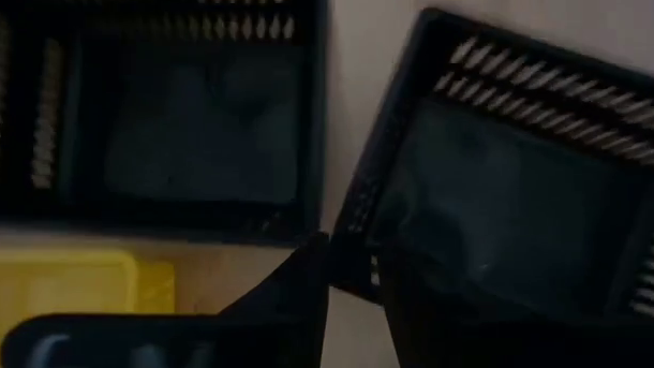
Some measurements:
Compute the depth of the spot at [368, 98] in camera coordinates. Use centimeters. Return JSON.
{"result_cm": 19.1}
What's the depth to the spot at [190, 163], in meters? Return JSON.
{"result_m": 0.192}
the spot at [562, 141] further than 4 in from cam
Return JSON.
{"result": true}
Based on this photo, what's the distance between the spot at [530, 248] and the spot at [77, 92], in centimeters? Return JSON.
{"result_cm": 26.5}
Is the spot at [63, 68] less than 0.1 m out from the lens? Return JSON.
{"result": false}
